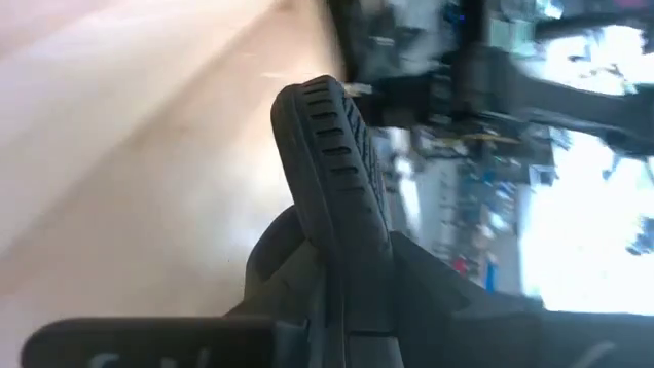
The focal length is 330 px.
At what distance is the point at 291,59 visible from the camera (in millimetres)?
260

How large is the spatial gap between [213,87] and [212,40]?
1.02 inches

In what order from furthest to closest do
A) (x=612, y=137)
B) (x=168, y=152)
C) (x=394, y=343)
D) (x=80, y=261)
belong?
(x=612, y=137) → (x=168, y=152) → (x=80, y=261) → (x=394, y=343)

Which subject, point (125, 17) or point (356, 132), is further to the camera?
point (125, 17)

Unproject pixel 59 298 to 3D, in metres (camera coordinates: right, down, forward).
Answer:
(-0.100, 0.043, 0.124)

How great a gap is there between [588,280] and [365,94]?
187.13 inches

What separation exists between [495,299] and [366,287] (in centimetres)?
3.0

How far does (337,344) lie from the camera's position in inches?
3.32

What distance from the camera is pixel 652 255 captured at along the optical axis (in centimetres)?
369.0

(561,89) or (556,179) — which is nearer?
(561,89)

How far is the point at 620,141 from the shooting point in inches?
15.75

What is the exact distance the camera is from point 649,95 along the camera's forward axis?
38.6cm

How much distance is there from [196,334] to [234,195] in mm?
179

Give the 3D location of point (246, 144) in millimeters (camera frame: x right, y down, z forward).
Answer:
(-52, -26, 216)

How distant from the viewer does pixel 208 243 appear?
0.625ft

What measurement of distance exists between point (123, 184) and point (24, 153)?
0.037 m

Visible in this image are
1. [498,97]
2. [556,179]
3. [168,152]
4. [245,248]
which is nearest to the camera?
[168,152]

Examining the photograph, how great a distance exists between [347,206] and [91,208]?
0.360 feet

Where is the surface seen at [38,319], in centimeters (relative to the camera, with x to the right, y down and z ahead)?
(-10.3, 4.9, 11.8)

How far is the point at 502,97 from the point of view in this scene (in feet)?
1.047

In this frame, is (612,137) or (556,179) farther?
(556,179)

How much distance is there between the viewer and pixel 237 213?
211mm

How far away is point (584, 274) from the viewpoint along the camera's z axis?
12.716 ft
